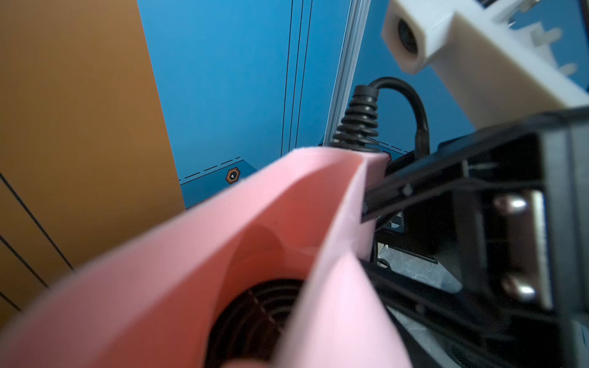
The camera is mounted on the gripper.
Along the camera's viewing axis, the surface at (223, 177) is 21.0 inches out.
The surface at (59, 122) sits 11.0 inches from the camera.
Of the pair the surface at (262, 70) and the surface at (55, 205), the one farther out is the surface at (262, 70).
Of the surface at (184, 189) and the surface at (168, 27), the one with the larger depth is the surface at (184, 189).
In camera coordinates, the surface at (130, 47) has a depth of 11.8 inches.
